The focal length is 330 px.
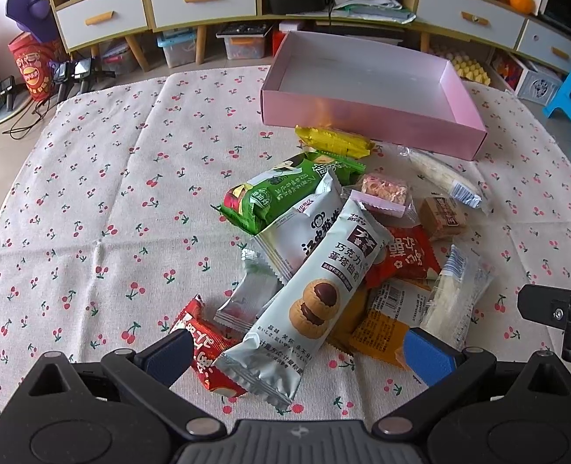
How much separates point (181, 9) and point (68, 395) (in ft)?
3.904

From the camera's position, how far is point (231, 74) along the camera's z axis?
42.1 cm

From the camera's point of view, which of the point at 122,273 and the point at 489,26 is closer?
the point at 122,273

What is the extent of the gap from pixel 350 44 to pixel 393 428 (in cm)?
49.1

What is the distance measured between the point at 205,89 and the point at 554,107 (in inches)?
55.58

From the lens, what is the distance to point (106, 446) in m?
0.045

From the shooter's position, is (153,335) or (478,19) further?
(478,19)

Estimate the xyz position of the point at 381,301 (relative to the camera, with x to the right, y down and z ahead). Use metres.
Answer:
(0.069, 0.049, 0.221)

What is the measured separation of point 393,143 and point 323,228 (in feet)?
0.581

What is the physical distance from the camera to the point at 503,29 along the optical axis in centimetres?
86.3

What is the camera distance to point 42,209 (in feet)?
0.951

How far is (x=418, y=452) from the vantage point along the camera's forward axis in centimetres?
4.7

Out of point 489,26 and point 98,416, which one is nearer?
point 98,416

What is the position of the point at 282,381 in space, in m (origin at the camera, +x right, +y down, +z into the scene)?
(-0.002, 0.077, 0.156)

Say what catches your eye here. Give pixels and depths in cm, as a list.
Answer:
- cookie pack (301, 304): 17.2 cm

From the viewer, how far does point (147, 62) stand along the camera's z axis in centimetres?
109.6

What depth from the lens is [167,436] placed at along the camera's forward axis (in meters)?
0.052

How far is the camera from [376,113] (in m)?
0.310
